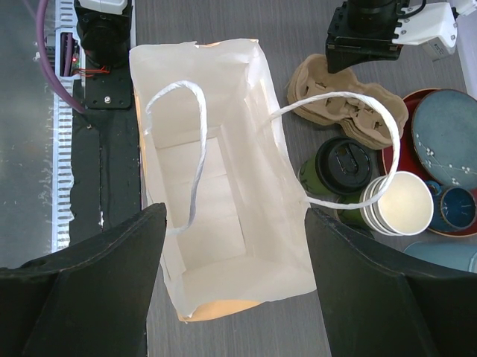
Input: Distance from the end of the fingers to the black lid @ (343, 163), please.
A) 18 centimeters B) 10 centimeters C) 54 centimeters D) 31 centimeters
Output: D
